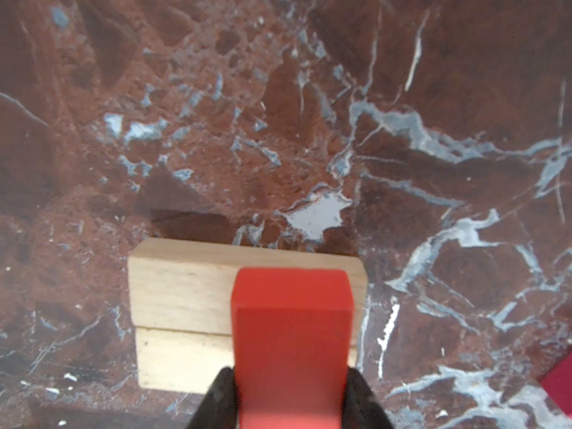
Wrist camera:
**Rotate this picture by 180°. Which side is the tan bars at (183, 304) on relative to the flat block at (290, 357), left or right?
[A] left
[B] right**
B

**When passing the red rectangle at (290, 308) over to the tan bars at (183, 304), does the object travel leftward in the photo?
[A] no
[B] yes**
B

